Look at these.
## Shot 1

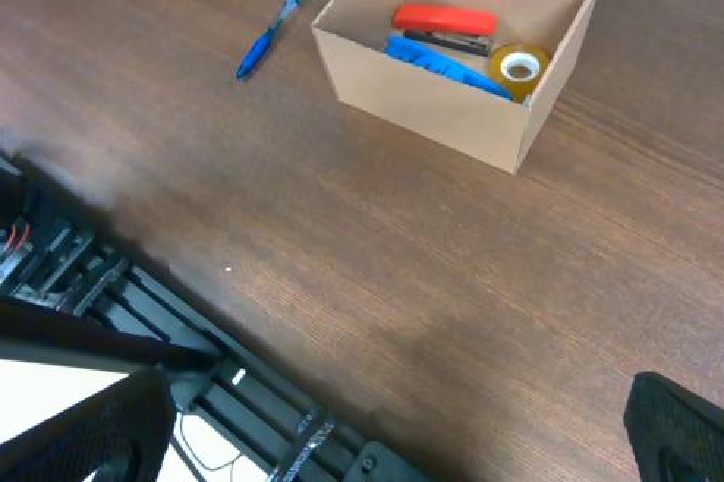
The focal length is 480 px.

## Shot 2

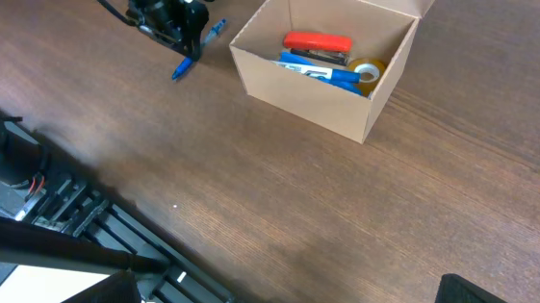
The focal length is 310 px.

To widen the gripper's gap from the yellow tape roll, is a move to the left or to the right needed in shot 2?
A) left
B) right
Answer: A
